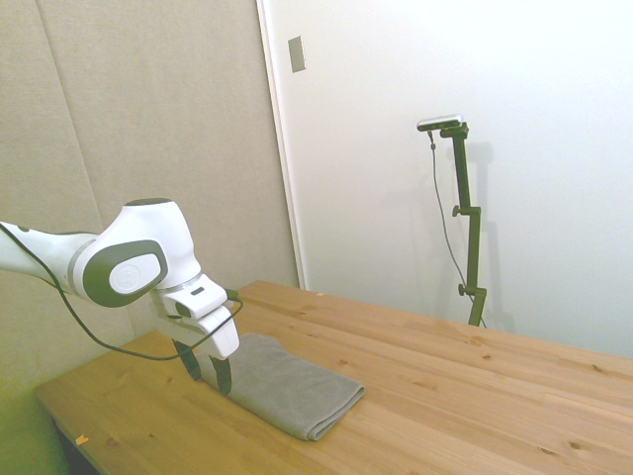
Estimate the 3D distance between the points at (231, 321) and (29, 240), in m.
0.299
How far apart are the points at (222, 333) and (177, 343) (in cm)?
16.0
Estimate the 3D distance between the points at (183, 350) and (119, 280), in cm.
24.2
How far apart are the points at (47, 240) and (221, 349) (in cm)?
29.1
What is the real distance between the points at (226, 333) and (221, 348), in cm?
2.3
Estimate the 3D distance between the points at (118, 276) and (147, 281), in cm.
4.1
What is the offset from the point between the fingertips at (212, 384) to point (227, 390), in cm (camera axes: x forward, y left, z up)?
-3.2, -3.6, 0.2
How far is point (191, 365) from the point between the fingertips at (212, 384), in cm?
5.2
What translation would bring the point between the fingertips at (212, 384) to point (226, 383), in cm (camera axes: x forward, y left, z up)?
-3.8, -3.6, 1.6
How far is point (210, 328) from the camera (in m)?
0.585
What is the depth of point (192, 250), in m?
0.617
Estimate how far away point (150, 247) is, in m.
0.544
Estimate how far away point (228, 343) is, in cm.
60.6
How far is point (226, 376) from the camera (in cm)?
66.7
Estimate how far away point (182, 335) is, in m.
0.664
